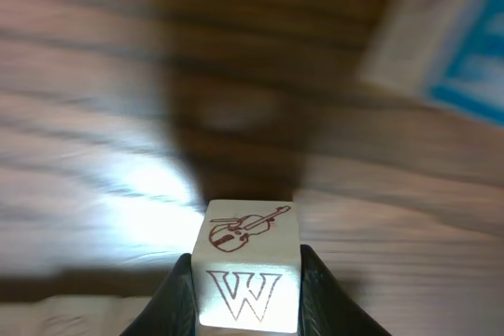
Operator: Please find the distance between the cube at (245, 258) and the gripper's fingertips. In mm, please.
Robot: 13
